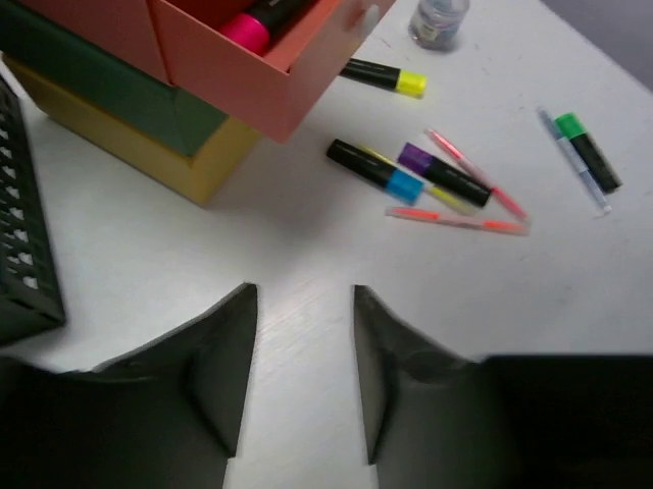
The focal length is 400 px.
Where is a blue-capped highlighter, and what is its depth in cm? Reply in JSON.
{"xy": [402, 185], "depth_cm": 40.7}
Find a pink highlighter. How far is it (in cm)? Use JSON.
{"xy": [259, 24], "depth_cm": 25.8}
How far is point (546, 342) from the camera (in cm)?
37.2
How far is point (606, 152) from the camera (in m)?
0.481
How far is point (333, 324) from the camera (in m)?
0.355
